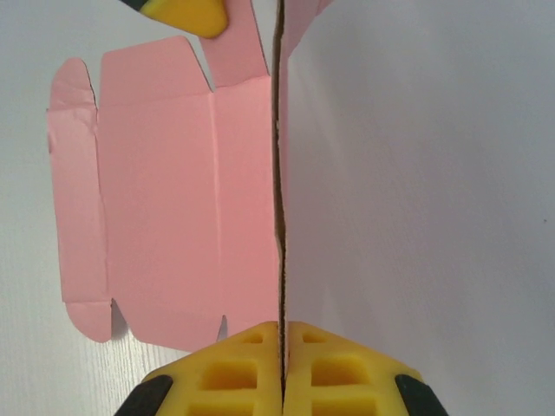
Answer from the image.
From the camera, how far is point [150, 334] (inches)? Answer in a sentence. From the lens, point [150, 334] is about 9.8 inches away.
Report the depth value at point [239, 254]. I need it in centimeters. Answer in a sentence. The range from the camera to point [239, 254] is 21.7 centimeters.
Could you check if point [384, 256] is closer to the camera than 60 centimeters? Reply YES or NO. YES
